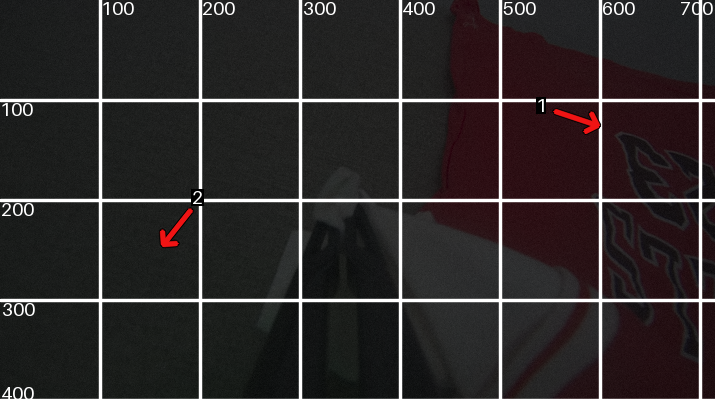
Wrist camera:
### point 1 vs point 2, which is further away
Point 1.

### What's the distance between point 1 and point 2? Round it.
28 centimetres.

